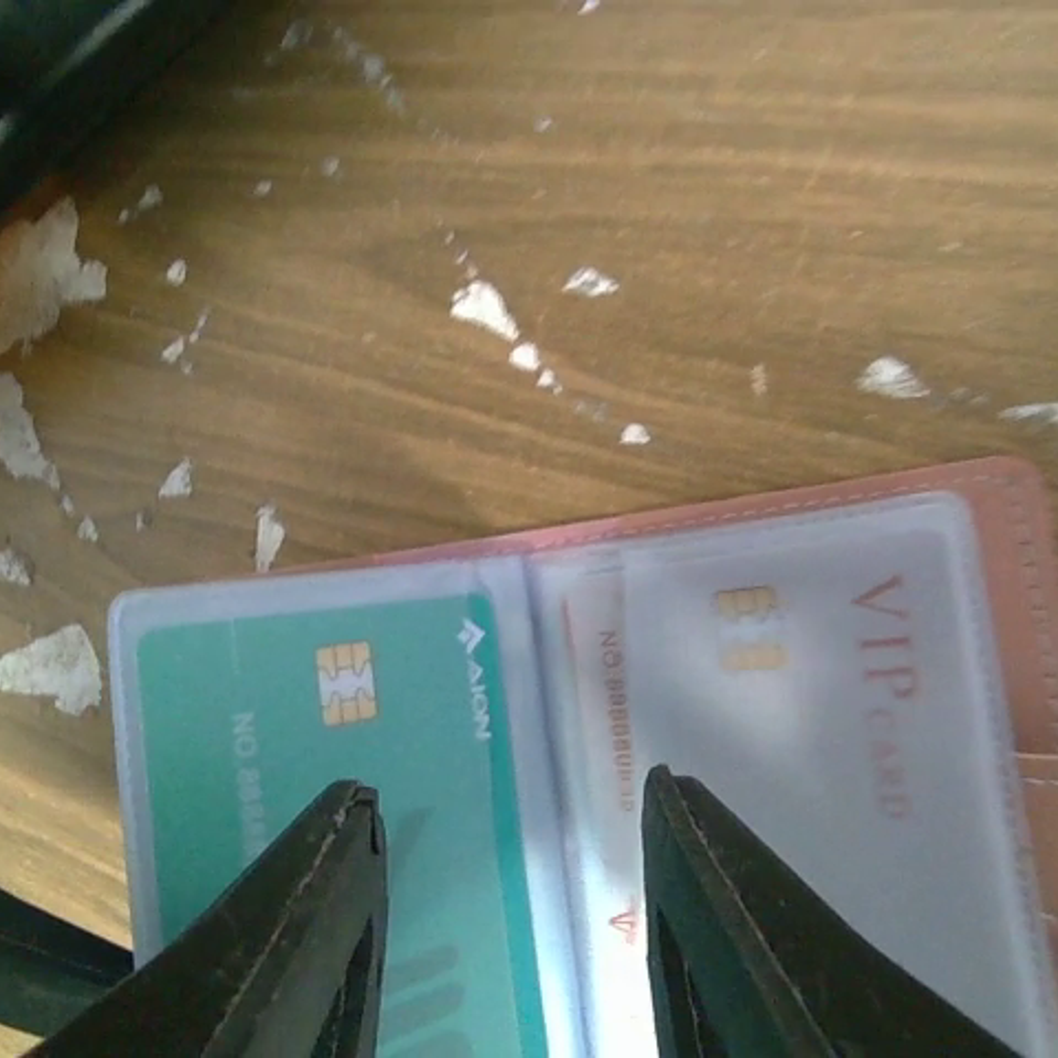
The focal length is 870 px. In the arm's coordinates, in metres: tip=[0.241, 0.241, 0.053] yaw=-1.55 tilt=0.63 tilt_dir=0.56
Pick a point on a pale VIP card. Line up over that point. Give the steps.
Pale VIP card: pixel (836, 682)
Going straight down, the gripper lands at: (592, 773)
Gap right in the picture ≈ 0.033 m
Gap up in the picture ≈ 0.014 m
Picture right, in the arm's axes = (cos(yaw), sin(yaw)) = (cos(-1.55), sin(-1.55)) = (0.021, -1.000)
Picture up, in the arm's axes = (-sin(yaw), cos(yaw)) = (1.000, 0.021)
Move = gap right · picture right + gap up · picture up = 0.033 · (0.021, -1.000) + 0.014 · (1.000, 0.021) = (0.015, -0.033) m
Goal = tip + move = (0.241, 0.241) + (0.015, -0.033) = (0.256, 0.208) m
Length of the move = √(0.015² + (-0.033)²) = 0.036 m
Lined up already (within 0.02 m)? 0.036 ≥ 0.02, so no
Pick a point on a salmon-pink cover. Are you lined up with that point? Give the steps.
Salmon-pink cover: pixel (1028, 574)
Going straight down, the gripper lands at: (592, 773)
Gap right in the picture ≈ 0.059 m
Gap up in the picture ≈ 0.028 m
Picture right, in the arm's axes = (cos(yaw), sin(yaw)) = (cos(-1.55), sin(-1.55)) = (0.021, -1.000)
Picture up, in the arm's axes = (-sin(yaw), cos(yaw)) = (1.000, 0.021)
Move = gap right · picture right + gap up · picture up = 0.059 · (0.021, -1.000) + 0.028 · (1.000, 0.021) = (0.029, -0.058) m
Goal = tip + move = (0.241, 0.241) + (0.029, -0.058) = (0.270, 0.183) m
Length of the move = √(0.029² + (-0.058)²) = 0.065 m
Lined up (within 0.02 m)? 0.065 ≥ 0.02, so no
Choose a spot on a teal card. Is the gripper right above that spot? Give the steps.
Teal card: pixel (397, 752)
Going straight down, the gripper lands at: (592, 773)
Gap right in the picture ≈ -0.023 m
Gap up in the picture ≈ 0.004 m
Picture right, in the arm's axes = (cos(yaw), sin(yaw)) = (cos(-1.55), sin(-1.55)) = (0.021, -1.000)
Picture up, in the arm's axes = (-sin(yaw), cos(yaw)) = (1.000, 0.021)
Move = gap right · picture right + gap up · picture up = -0.023 · (0.021, -1.000) + 0.004 · (1.000, 0.021) = (0.004, 0.023) m
Goal = tip + move = (0.241, 0.241) + (0.004, 0.023) = (0.245, 0.264) m
Length of the move = √(0.004² + 0.023²) = 0.023 m
Lined up (within 0.02 m)? 0.023 ≥ 0.02, so no
